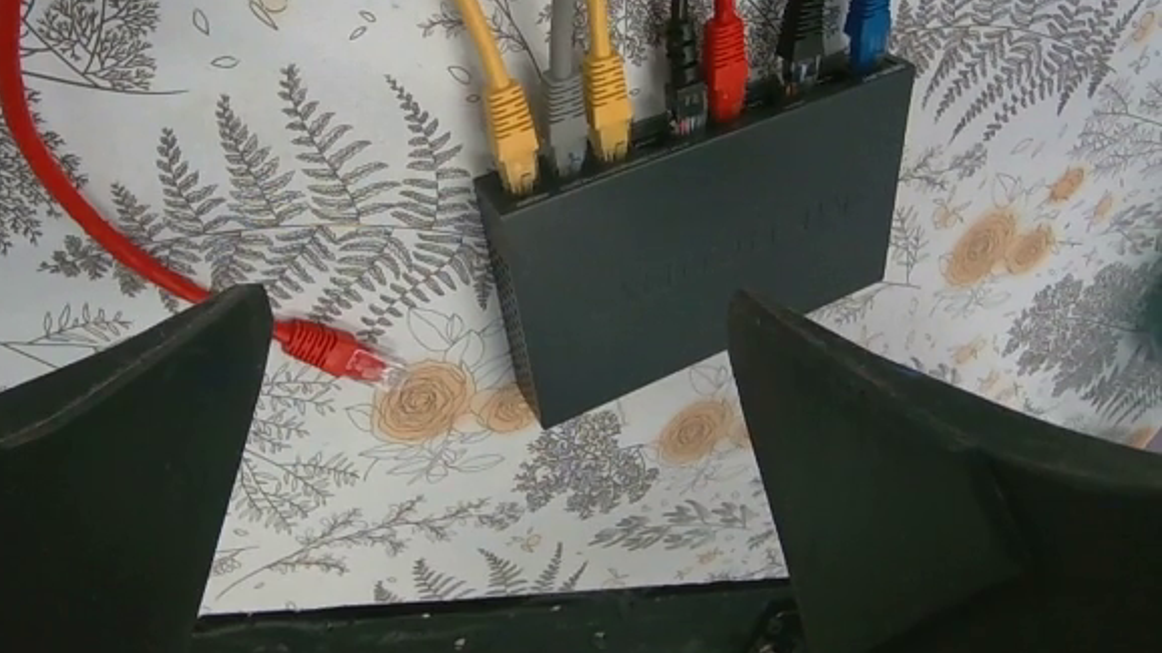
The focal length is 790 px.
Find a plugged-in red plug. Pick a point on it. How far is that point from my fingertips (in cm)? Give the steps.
Where the fingertips would meet: pixel (495, 306), depth ~ 14.9 cm
Plugged-in red plug: pixel (726, 31), depth ~ 24.5 cm
Ahead = object depth - fingertip depth = 24.5 - 14.9 = 9.6 cm
Right of the fingertips ~ 7.1 cm
Down from the fingertips ~ -7.4 cm
Distance = sqrt(ahead**2 + right**2 + down**2) = sqrt(9.6**2 + 7.1**2 + (-7.4)**2) = 14.0 cm
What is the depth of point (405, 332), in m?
0.278
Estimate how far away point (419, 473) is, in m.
0.315
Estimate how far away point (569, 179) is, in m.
0.245
